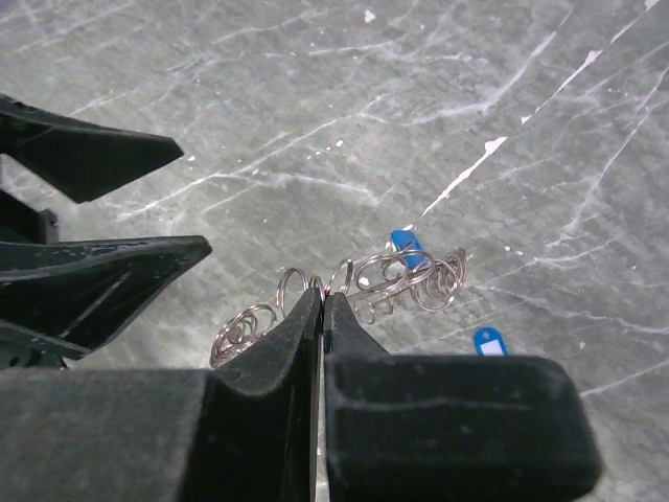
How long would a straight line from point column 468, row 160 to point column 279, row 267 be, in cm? 19.1 cm
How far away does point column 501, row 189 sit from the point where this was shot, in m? 0.351 m
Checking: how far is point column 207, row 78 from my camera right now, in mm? 413 mm
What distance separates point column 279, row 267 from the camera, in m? 0.364 m
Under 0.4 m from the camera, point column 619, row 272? yes
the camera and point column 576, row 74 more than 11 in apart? yes
